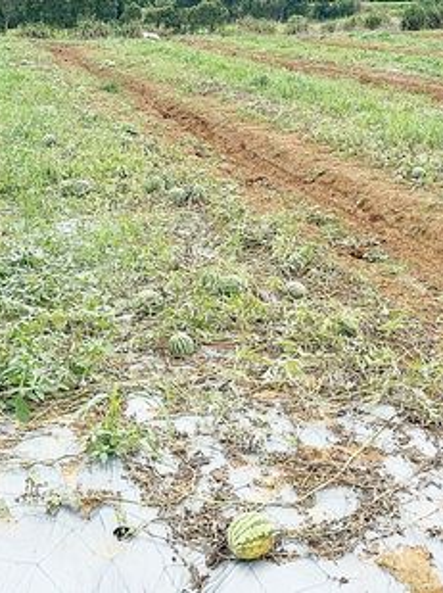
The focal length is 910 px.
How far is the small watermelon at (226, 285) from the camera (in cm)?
619.9
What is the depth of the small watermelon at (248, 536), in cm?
365.8
